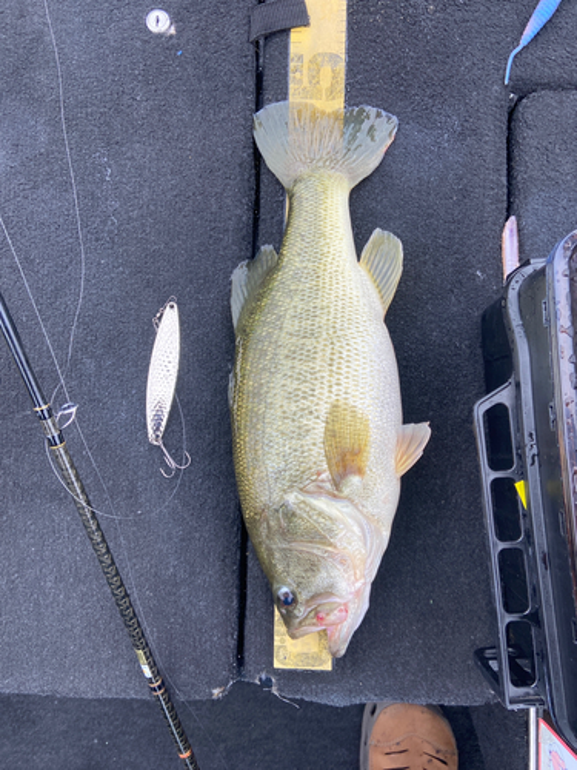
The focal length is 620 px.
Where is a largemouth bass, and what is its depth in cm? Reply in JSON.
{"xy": [317, 376], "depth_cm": 56.8}
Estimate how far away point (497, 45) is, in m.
0.716
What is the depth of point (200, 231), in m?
0.722
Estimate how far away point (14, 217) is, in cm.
73.9
